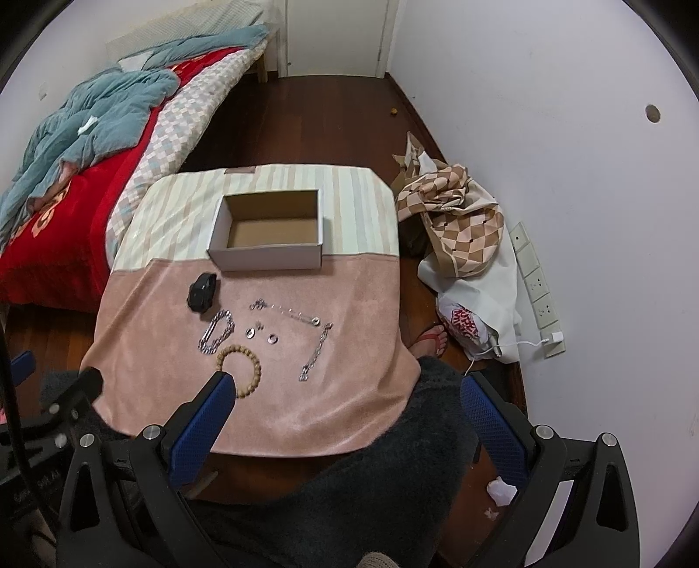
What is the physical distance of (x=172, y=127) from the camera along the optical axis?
601mm

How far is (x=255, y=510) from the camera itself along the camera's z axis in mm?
280

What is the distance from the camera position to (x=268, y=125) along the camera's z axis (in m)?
1.35

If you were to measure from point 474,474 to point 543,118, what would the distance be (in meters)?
1.23

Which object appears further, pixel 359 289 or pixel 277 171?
pixel 277 171

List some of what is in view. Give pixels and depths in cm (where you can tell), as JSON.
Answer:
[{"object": "small cloth-covered table", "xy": [350, 393], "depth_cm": 36.8}, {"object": "white plastic bag", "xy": [472, 323], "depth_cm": 71.9}, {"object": "checkered bag", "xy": [459, 223], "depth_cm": 83.5}, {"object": "power strip", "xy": [535, 284], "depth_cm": 70.1}, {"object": "bed", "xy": [66, 153]}, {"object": "wooden bead bracelet", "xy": [249, 372]}]

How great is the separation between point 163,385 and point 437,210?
2.921 ft

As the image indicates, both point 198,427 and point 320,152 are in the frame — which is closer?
point 198,427

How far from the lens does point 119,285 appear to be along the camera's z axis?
39.5 cm

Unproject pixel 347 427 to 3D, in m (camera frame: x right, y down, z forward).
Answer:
(0.000, 0.185, 0.347)

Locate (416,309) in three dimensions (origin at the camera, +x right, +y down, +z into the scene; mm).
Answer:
(245, 48, 939)

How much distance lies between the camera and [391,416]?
14.19 inches

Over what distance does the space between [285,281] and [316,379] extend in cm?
16.8

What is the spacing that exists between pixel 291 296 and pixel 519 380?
2.707ft

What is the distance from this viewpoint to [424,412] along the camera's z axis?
0.33 metres

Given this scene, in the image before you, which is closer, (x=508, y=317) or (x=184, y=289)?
(x=184, y=289)

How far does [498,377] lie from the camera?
84.7 cm

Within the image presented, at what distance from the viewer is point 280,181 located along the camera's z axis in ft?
1.74
